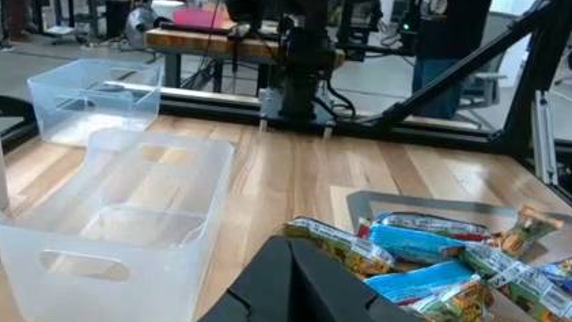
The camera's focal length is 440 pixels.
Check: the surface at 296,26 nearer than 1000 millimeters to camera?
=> Yes
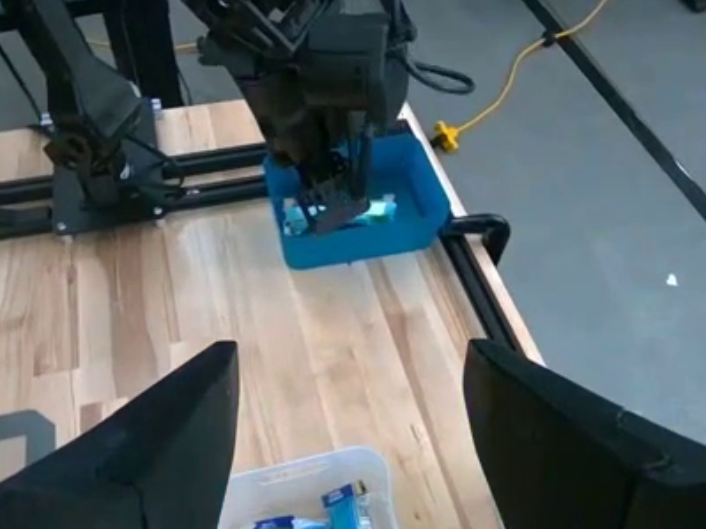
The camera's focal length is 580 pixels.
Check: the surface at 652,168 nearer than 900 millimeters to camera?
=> No
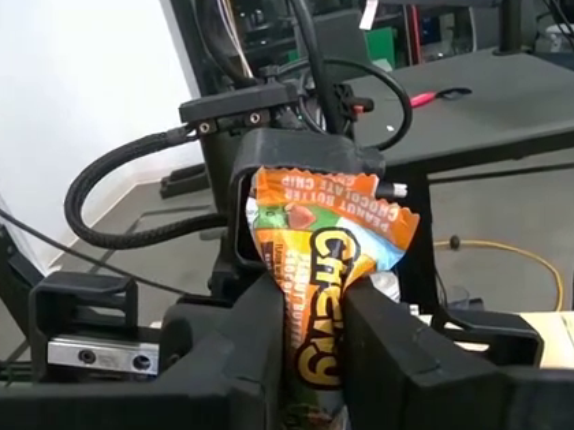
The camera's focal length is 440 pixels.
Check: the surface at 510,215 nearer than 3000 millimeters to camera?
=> Yes
